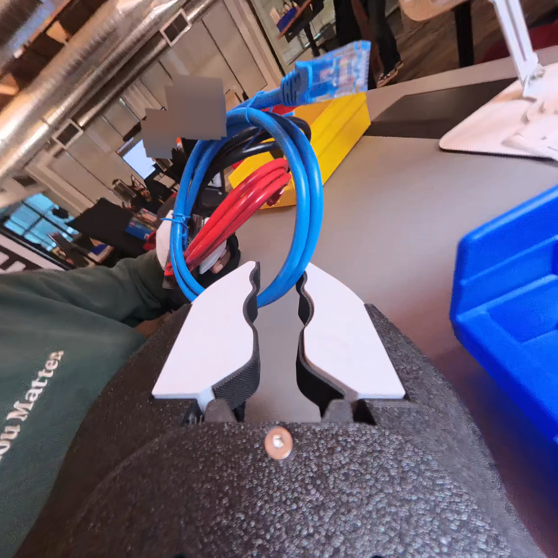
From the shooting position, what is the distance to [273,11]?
9.691 ft

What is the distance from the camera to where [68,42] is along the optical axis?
375.6cm

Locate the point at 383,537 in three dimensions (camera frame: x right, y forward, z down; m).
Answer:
(0.017, 0.038, 0.042)

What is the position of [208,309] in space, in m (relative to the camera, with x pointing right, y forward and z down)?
(-0.027, 0.091, 0.012)

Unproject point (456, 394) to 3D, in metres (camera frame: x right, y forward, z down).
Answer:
(0.118, 0.156, 0.077)

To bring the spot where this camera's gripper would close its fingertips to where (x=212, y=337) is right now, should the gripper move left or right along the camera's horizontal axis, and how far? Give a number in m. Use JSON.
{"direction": "left", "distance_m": 0.022}

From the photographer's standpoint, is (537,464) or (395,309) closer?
(537,464)

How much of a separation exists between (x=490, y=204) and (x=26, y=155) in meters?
7.04

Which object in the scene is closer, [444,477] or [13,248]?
[444,477]

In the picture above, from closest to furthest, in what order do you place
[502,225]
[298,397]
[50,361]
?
[502,225]
[298,397]
[50,361]

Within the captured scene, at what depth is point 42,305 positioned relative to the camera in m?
0.34

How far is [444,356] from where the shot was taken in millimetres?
174

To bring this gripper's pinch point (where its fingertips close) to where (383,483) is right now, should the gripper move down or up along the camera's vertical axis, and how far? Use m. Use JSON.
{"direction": "down", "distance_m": 0.047}

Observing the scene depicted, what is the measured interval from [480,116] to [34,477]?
25.76 inches

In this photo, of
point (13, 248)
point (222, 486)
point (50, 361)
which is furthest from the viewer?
point (13, 248)

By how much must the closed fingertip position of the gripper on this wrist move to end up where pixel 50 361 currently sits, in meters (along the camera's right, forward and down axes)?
(-0.284, 0.147, 0.111)

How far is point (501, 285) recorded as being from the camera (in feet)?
0.41

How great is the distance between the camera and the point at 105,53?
13.614 ft

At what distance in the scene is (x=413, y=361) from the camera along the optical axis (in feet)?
0.23

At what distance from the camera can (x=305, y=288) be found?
0.10 m

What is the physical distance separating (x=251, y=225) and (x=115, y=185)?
4260 mm

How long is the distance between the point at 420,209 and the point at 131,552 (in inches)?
13.23

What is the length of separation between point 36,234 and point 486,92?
7121mm

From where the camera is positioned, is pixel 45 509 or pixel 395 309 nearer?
pixel 45 509

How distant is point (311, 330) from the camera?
82 millimetres

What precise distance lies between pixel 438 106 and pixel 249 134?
46.0 cm

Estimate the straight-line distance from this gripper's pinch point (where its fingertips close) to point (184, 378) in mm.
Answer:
90
